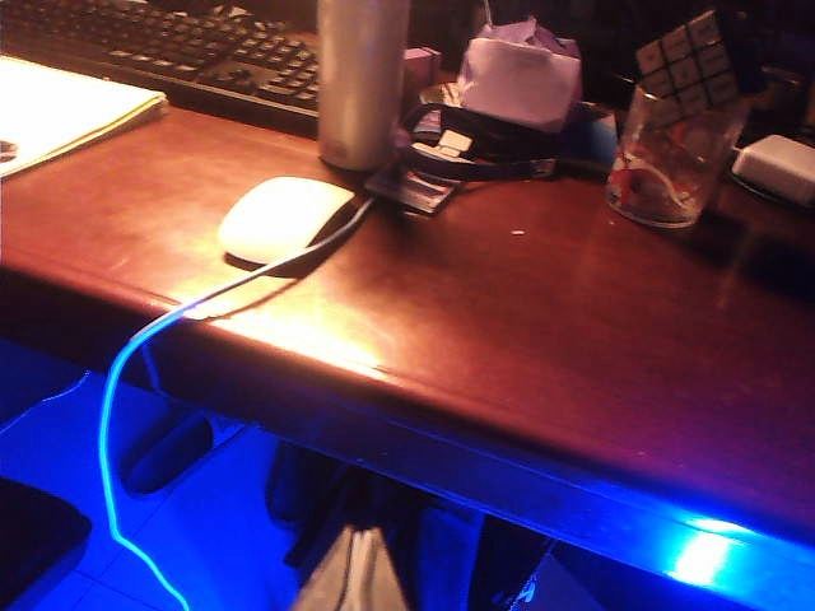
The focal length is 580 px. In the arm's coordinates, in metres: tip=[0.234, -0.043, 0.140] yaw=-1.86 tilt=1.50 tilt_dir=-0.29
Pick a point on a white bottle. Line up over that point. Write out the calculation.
White bottle: at (363, 32)
Going straight down, the gripper lands: below the picture
Error right in the picture ≈ -0.036 m
Error up in the picture ≈ 0.389 m
Picture right, in the arm's axes = (cos(yaw), sin(yaw)) = (cos(-1.86), sin(-1.86)) = (-0.285, -0.958)
Picture up, in the arm's axes = (-sin(yaw), cos(yaw)) = (0.958, -0.285)
Move = error right · picture right + error up · picture up = -0.036 · (-0.285, -0.958) + 0.389 · (0.958, -0.285) = (0.383, -0.076) m
Goal = tip + move = (0.234, -0.043) + (0.383, -0.076) = (0.617, -0.119) m
Distance to move = √(0.383² + (-0.076)²) = 0.390 m
Already lined up (within 0.02 m)? 0.390 ≥ 0.02, so no
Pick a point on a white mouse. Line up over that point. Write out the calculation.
White mouse: at (282, 215)
Going straight down, the gripper lands: below the picture
Error right in the picture ≈ -0.077 m
Error up in the picture ≈ 0.283 m
Picture right, in the arm's axes = (cos(yaw), sin(yaw)) = (cos(-1.86), sin(-1.86)) = (-0.285, -0.958)
Picture up, in the arm's axes = (-sin(yaw), cos(yaw)) = (0.958, -0.285)
Move = error right · picture right + error up · picture up = -0.077 · (-0.285, -0.958) + 0.283 · (0.958, -0.285) = (0.293, -0.007) m
Goal = tip + move = (0.234, -0.043) + (0.293, -0.007) = (0.527, -0.050) m
Distance to move = √(0.293² + (-0.007)²) = 0.293 m
Already lined up (within 0.02 m)? 0.293 ≥ 0.02, so no
